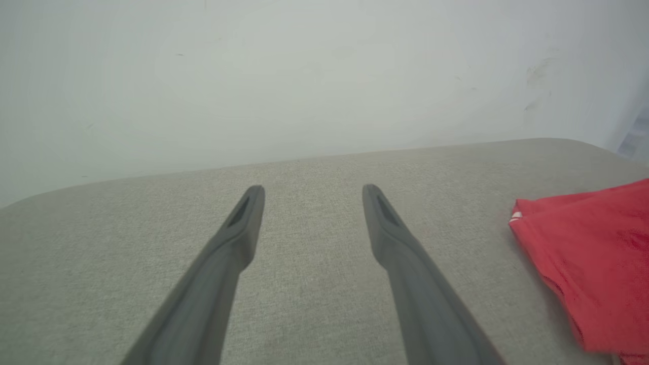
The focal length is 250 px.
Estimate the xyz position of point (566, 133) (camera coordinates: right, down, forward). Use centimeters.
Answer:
(74.5, -12.5, 73.8)

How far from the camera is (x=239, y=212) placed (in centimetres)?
9.0

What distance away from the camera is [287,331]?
17.7cm

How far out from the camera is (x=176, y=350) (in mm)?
51

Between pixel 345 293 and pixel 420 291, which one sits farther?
pixel 345 293

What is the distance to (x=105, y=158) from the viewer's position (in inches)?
20.37

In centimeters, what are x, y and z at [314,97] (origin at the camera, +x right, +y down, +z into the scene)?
(-2.2, -16.6, 54.1)

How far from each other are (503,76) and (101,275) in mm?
828

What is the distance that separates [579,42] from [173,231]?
0.969 m

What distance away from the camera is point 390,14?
49.2 cm

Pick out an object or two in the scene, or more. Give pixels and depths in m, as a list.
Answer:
- garment (593, 254): 0.190 m

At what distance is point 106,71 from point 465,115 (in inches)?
31.43

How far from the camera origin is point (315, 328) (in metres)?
0.178

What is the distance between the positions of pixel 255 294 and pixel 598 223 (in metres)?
0.300

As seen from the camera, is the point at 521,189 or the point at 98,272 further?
the point at 521,189

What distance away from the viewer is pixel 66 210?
312mm

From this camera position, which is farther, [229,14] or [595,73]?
[595,73]

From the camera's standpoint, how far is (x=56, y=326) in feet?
0.575
